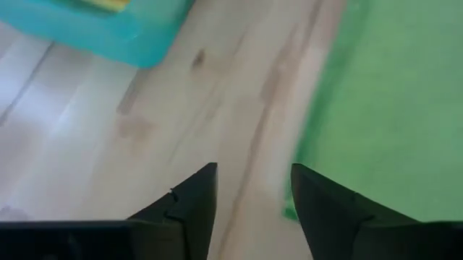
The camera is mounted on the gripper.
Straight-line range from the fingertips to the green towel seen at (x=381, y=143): 114 mm.
